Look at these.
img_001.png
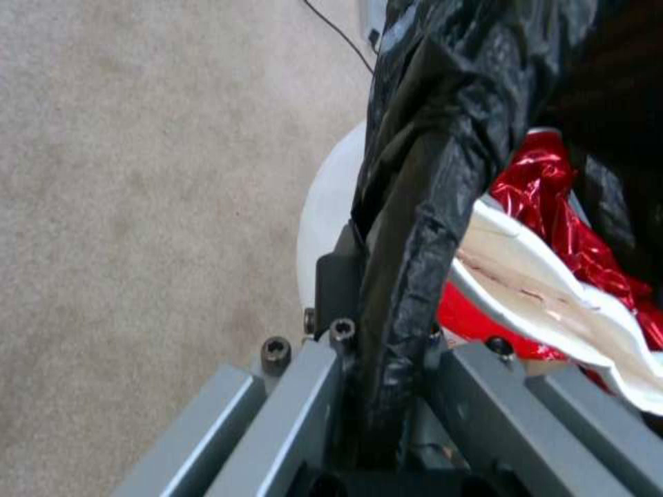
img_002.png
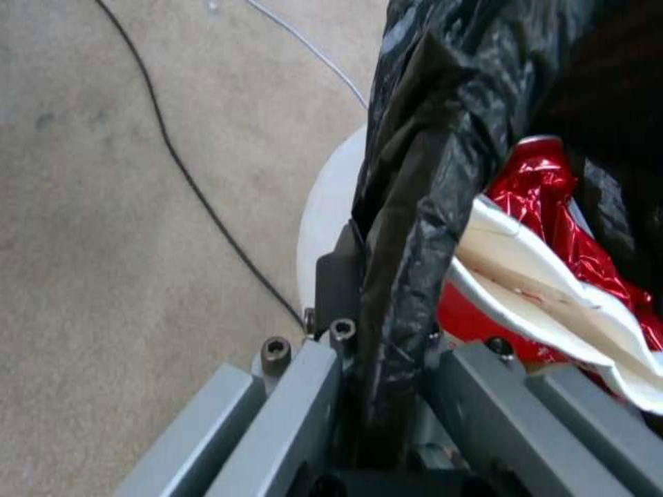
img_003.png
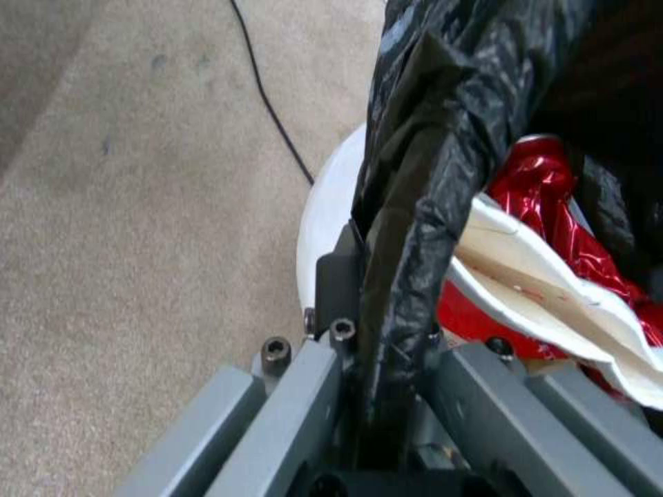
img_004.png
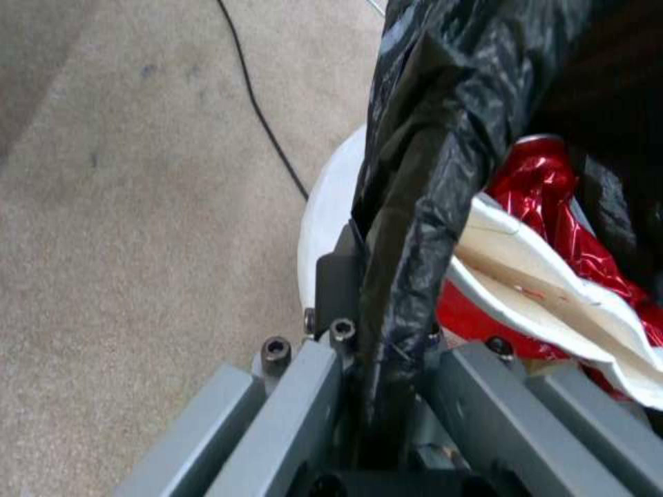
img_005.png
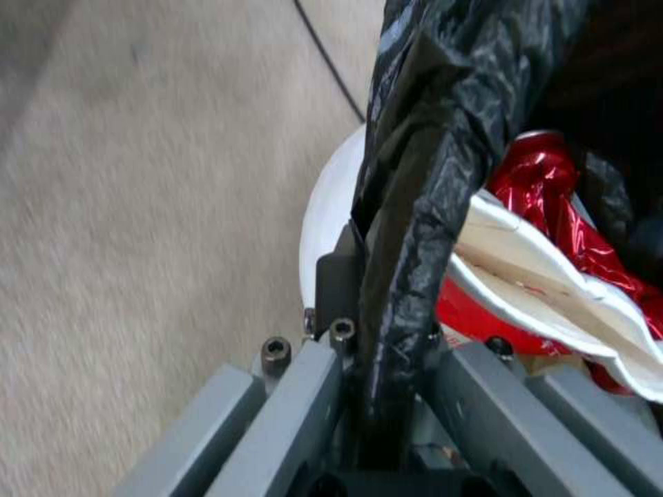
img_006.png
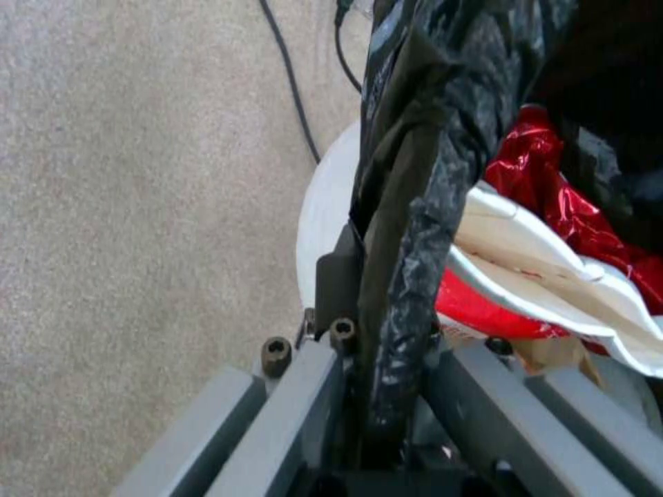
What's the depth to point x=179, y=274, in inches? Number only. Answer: 14.3
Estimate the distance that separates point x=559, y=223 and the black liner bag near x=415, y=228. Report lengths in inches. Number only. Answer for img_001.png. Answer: 6.2
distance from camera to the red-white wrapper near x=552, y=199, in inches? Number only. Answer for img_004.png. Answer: 7.6
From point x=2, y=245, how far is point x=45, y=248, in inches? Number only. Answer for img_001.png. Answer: 1.6
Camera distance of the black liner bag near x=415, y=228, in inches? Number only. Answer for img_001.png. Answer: 2.9
